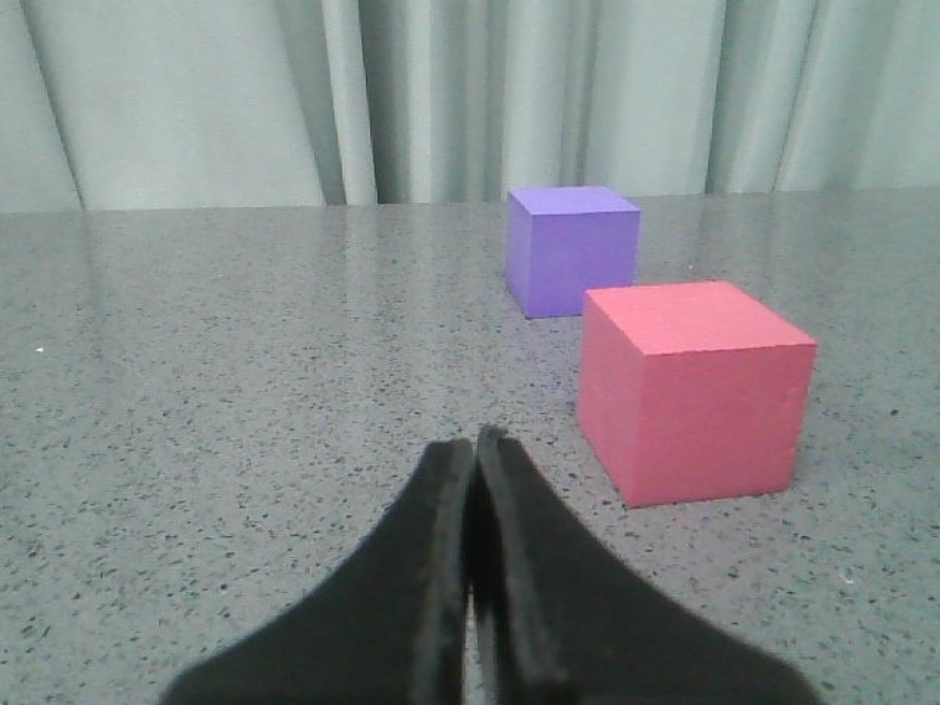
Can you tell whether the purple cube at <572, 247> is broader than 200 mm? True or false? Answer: false
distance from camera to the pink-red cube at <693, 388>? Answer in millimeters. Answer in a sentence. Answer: The pink-red cube at <693, 388> has a depth from the camera of 235 mm.
